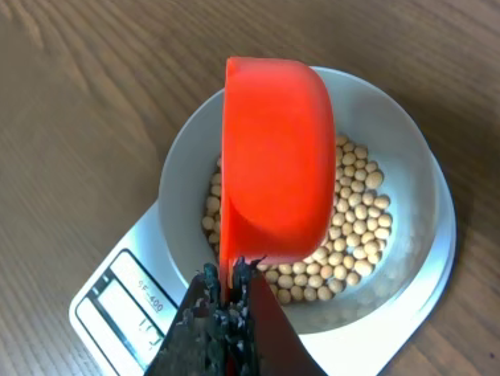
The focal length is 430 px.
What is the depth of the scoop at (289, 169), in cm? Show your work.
Real size ≈ 2.7 cm
Edges: (223, 168), (334, 171)
Size in the image = √((334 − 223)² + (171 − 168)²) = 111 px
Distance = focal length × real size / size in the image = 430 × 2.7 / 111 = 10.5 cm
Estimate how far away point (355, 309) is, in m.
0.175
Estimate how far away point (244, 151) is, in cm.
10.0
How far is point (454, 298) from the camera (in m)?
0.225
